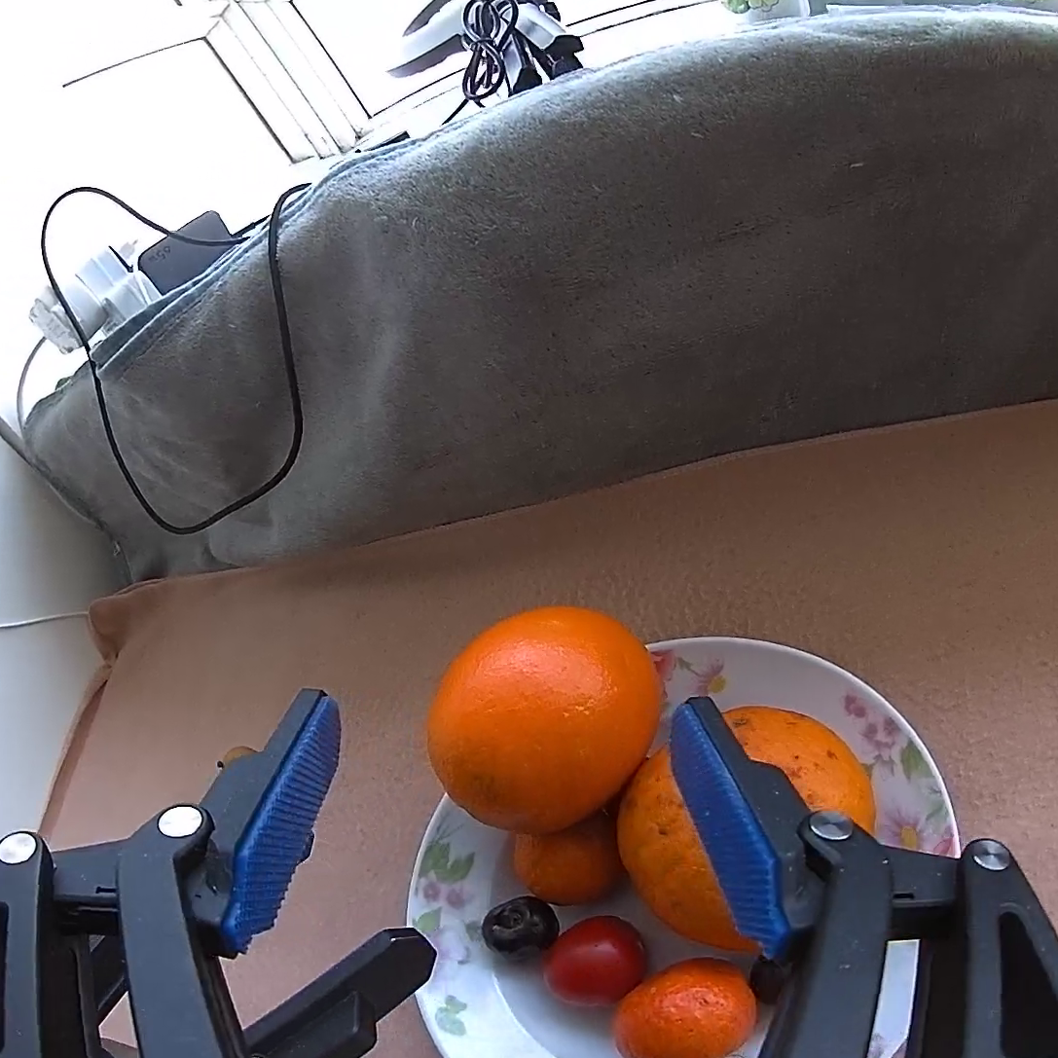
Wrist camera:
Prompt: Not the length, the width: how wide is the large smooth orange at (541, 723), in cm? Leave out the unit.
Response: 7.1

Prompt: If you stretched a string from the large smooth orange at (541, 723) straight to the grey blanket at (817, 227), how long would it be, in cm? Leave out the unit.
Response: 18.5

